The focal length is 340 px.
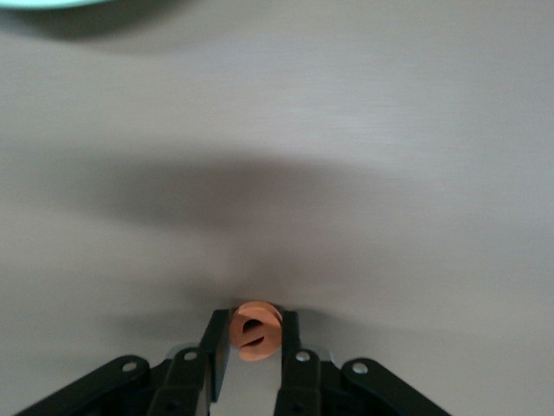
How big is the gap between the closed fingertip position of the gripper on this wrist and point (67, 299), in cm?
9.5

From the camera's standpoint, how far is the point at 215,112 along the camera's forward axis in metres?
0.149

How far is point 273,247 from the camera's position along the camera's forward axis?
15.9 centimetres

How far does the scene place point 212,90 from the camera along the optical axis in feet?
0.485

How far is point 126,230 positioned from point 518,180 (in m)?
0.184

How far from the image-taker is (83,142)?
0.152 metres

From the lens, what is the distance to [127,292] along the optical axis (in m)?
0.163

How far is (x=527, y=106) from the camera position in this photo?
0.486 feet

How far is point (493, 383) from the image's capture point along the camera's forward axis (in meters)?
0.169

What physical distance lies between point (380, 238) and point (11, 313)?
7.28 inches

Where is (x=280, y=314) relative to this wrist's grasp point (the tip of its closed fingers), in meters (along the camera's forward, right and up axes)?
(0.000, 0.012, 0.009)

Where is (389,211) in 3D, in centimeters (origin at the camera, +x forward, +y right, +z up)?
(15.6, 5.2, -0.1)

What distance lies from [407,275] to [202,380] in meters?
0.104

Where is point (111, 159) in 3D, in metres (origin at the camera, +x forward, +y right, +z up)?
(0.153, -0.077, 0.023)

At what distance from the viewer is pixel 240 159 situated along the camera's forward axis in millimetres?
153

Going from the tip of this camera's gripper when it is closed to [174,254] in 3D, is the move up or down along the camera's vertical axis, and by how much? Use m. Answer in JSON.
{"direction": "up", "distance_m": 0.038}

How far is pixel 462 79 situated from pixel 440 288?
0.097 metres

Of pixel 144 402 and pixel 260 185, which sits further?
pixel 260 185

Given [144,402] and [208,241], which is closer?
[144,402]

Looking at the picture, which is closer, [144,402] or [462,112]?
[144,402]

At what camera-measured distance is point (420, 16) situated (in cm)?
14.3

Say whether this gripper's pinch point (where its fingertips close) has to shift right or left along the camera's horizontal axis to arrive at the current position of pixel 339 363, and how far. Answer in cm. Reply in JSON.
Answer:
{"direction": "right", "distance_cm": 4.1}

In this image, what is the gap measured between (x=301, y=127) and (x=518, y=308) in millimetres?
137

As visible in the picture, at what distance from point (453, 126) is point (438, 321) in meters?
0.094

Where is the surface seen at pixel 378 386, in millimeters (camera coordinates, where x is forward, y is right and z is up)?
(100, 30, -53)
